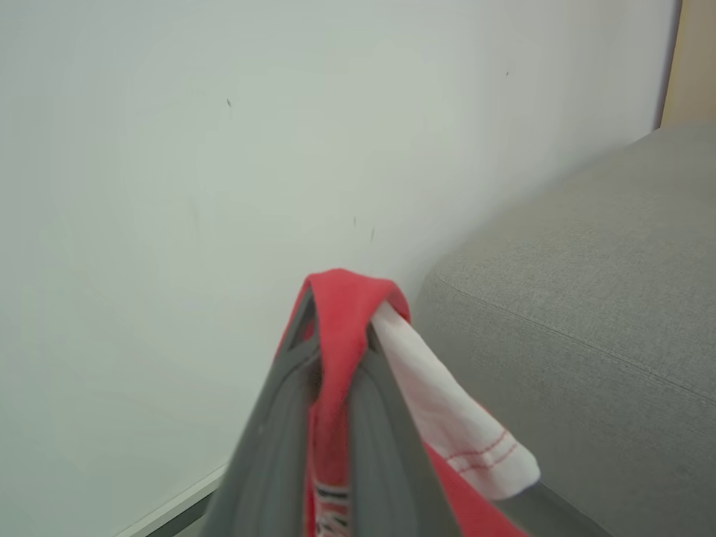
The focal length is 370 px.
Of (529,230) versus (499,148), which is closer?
(529,230)

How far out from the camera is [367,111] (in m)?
0.55

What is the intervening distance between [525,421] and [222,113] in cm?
52.5

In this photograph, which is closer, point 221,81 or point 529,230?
point 221,81

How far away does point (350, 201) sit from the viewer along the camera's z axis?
22.91 inches

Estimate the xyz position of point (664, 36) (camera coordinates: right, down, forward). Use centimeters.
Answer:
(93.5, -70.8, 113.2)

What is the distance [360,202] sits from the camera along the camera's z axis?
59.6 cm

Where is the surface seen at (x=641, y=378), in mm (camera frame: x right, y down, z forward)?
(275, 107, 356)

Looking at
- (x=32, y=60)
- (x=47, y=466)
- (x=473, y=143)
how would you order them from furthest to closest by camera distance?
(x=473, y=143) → (x=47, y=466) → (x=32, y=60)

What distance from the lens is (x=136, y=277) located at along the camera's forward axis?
1.350 ft

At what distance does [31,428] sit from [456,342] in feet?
1.80

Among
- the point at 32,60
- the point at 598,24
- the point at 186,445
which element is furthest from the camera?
the point at 598,24

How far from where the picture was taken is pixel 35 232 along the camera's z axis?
0.34 m

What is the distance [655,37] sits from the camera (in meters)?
1.10

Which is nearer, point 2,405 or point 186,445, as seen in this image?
point 2,405

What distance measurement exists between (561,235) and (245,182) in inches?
17.62

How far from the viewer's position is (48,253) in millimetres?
349

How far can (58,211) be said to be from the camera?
1.134 ft

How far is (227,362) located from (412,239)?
40.2 cm

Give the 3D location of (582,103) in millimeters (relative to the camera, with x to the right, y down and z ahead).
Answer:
(566, -416, 945)

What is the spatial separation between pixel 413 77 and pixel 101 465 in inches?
29.02

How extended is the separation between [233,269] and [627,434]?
0.49 metres

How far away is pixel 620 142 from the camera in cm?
116.4
